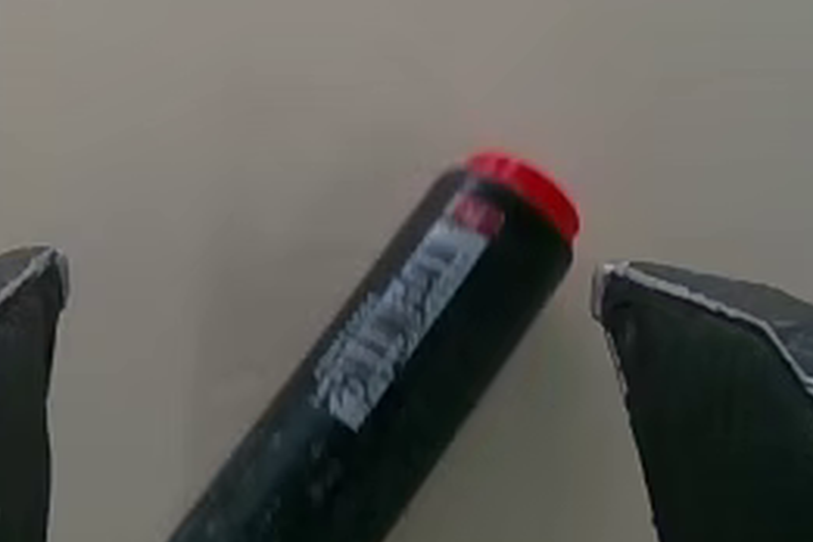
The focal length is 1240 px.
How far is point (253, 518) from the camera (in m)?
0.12
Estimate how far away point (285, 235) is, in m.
0.15
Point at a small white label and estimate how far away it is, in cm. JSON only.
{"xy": [390, 322], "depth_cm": 13.1}
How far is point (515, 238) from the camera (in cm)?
13.4
